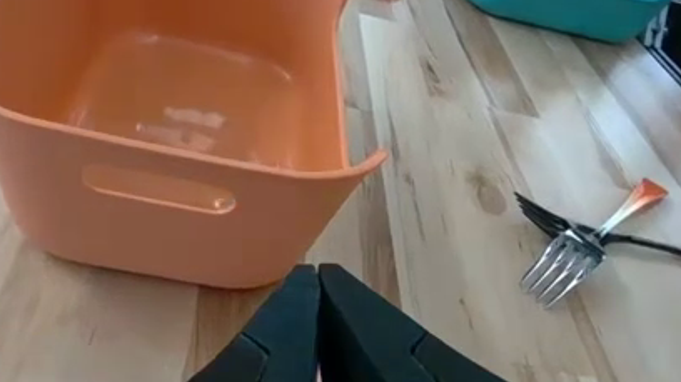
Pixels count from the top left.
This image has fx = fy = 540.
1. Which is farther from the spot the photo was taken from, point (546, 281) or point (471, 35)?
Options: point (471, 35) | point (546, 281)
point (471, 35)
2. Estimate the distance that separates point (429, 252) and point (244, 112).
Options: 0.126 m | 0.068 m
0.126 m
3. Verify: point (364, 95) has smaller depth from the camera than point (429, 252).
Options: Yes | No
No
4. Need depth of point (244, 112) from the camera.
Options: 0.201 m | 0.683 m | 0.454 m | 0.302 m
0.302 m
